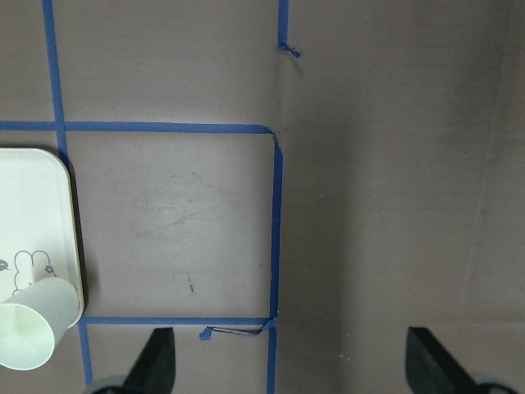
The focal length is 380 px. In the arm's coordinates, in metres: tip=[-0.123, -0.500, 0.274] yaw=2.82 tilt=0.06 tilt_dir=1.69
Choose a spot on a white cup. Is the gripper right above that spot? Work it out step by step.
White cup: at (34, 332)
Spot straight below the gripper: (271, 208)
Error right in the picture ≈ -0.279 m
Error up in the picture ≈ -0.135 m
Picture right, in the arm's axes = (cos(yaw), sin(yaw)) = (cos(2.82), sin(2.82)) = (-0.949, 0.316)
Picture up, in the arm's axes = (-sin(yaw), cos(yaw)) = (-0.316, -0.949)
Move = error right × picture right + error up × picture up = -0.279 × (-0.949, 0.316) + (-0.135) × (-0.316, -0.949) = (0.307, 0.040) m
Target = tip + move = (-0.123, -0.500) + (0.307, 0.040) = (0.184, -0.460) m
Length of the move = √(0.307² + 0.040²) = 0.310 m
Lined up (within 0.02 m)? 0.310 ≥ 0.02, so no
